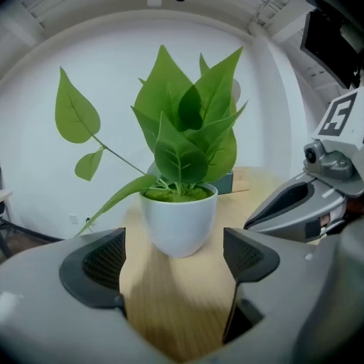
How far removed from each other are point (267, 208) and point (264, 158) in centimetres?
118.9

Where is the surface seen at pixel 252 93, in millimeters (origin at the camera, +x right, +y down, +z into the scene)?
(733, -882, 792)

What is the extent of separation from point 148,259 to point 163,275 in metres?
0.029

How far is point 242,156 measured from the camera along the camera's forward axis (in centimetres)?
90.3

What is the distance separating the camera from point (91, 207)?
0.703m

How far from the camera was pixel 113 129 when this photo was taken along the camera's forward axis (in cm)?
63.5

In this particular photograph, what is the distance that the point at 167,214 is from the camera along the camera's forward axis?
3.80 inches

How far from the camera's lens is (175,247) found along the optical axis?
4.29 inches

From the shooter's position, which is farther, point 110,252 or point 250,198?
point 250,198

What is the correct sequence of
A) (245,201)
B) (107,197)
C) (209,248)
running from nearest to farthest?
(209,248), (245,201), (107,197)

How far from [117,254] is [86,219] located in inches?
41.59

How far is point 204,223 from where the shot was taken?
10.8 centimetres

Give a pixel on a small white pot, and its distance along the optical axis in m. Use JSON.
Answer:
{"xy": [179, 220], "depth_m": 0.098}

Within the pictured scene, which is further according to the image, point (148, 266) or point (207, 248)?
point (207, 248)

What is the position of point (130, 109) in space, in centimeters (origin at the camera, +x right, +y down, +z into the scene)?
(-36.4, -52.4, 63.1)

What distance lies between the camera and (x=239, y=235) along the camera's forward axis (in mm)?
66

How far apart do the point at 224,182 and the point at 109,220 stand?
88.3cm

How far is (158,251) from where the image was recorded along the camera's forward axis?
12.5cm
